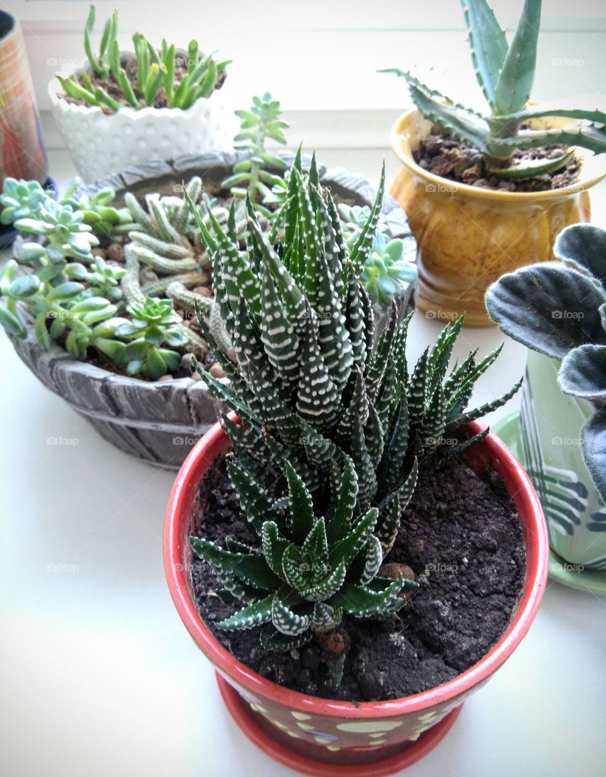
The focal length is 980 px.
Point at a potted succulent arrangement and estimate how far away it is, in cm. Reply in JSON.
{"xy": [341, 513], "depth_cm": 32.7}
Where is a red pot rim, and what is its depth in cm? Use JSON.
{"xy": [362, 707], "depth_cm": 31.7}
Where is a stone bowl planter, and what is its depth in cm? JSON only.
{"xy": [174, 400], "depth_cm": 43.2}
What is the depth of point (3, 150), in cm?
58.6
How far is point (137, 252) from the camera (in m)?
0.530
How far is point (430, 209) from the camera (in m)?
0.541
